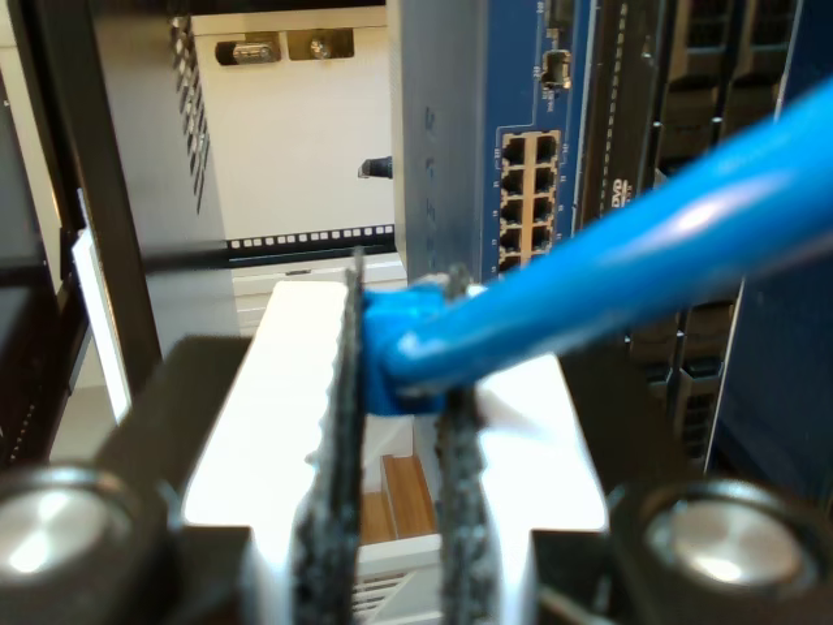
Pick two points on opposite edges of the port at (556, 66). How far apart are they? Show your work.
Real span ≈ 1.5 cm
Endpoints: (556, 51), (556, 87)
Span in pixels = 87 - 51 = 36 px
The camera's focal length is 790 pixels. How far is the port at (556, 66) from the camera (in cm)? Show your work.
Depth = focal length · real span / span in pixels = 790 · 1.5 / 36 = 32.9 cm
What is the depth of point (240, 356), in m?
0.090
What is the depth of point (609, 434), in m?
0.078
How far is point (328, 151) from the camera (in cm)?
290.2
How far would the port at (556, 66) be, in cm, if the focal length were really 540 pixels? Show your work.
Depth = focal length · real span / span in pixels = 540 · 1.5 / 36 = 22.5 cm
